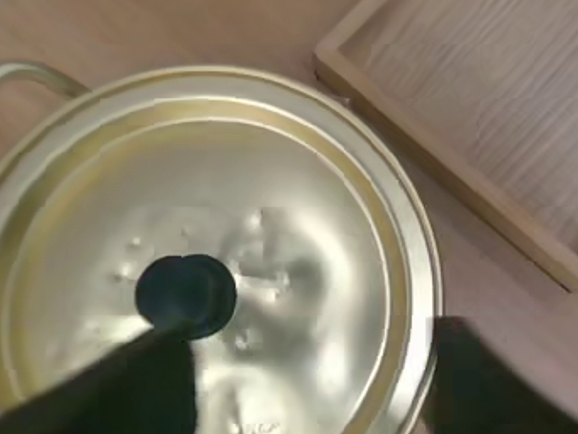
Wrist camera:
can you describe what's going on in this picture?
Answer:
a shiny gold-coloured metal pot with its lid on sits on a light wooden surface, seen from above. part of a wooden tray shows in the upper right corner. two blurry dark shapes, probably the gripper's fingers, poke in from the bottom edge.
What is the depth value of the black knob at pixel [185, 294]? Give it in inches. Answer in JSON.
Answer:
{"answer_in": 9.3}
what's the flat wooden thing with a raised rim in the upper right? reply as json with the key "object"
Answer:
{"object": "wooden tray"}
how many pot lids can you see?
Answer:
just one
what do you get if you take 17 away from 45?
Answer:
28
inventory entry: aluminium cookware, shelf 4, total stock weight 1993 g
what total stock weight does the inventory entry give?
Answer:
the entry gives a total stock weight of 1993 g.
